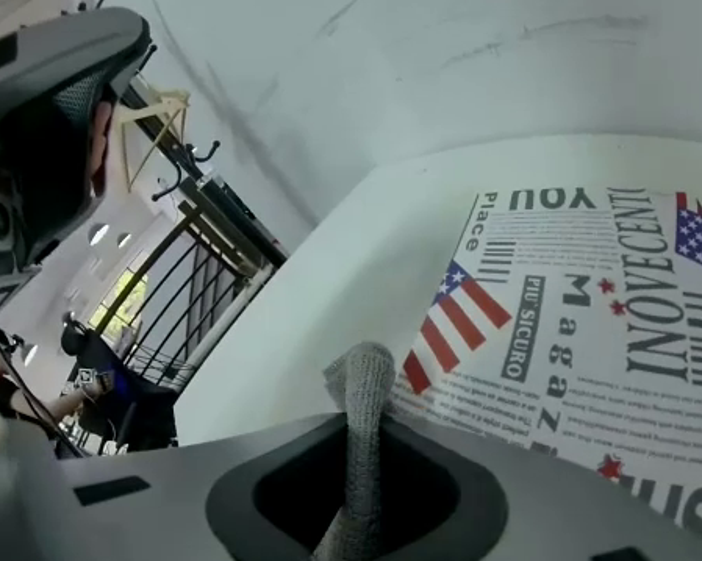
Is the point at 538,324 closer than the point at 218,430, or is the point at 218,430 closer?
the point at 538,324

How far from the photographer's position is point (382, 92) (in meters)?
0.355

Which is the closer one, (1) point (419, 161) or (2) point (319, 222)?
(1) point (419, 161)

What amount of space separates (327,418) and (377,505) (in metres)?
0.044

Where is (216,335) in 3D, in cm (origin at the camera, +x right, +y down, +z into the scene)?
(-163.1, 63.6, 261.6)

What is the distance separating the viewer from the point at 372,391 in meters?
0.096

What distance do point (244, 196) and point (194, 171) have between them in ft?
1.735

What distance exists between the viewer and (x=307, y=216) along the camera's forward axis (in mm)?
863

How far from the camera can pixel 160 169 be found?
72.72 inches

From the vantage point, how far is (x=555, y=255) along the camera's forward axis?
0.107 m

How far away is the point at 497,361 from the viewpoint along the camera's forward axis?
9.2 centimetres

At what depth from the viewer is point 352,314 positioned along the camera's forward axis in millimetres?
217

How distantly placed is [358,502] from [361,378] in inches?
2.10

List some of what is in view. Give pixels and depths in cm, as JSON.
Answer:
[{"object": "rolled grey cloth", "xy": [349, 518], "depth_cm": 7.1}]

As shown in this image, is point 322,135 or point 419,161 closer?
point 419,161

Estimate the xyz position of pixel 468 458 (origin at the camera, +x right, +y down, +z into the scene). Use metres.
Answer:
(0.037, 0.056, 0.058)

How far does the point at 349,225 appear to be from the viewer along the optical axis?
0.357m

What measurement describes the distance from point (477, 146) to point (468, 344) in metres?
0.349
